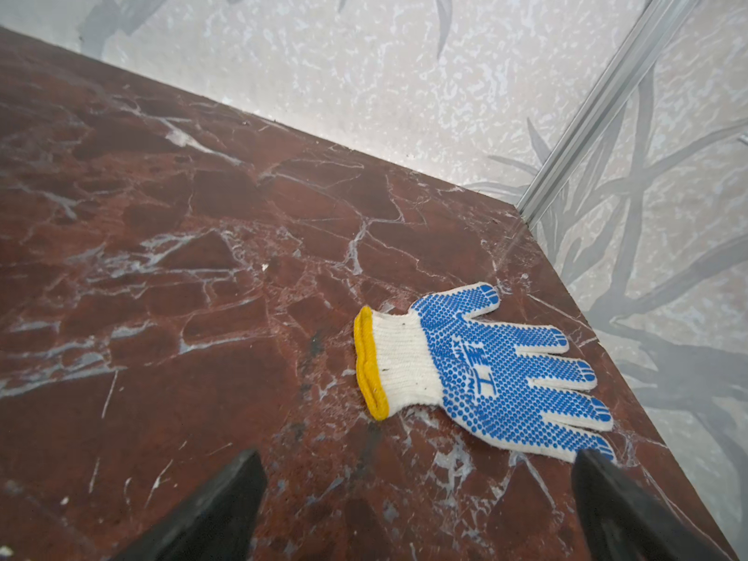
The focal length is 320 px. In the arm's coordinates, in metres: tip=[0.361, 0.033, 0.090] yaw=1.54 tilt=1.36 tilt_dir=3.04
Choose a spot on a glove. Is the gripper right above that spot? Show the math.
Glove: pixel (433, 357)
Where the gripper would land: (349, 542)
Gap right in the image ≈ 0.042 m
Gap up in the image ≈ 0.099 m
Image right, in the arm's axes = (cos(yaw), sin(yaw)) = (cos(1.54), sin(1.54)) = (0.031, 1.000)
Image up, in the arm's axes = (-sin(yaw), cos(yaw)) = (-1.000, 0.031)
Move = gap right * image right + gap up * image up = 0.042 * (0.031, 1.000) + 0.099 * (-1.000, 0.031) = (-0.098, 0.045) m
Goal = tip + move = (0.361, 0.033) + (-0.098, 0.045) = (0.263, 0.078) m
Length of the move = sqrt((-0.098)^2 + 0.045^2) = 0.108 m
Lined up (within 0.02 m)? 0.108 >= 0.02, so no
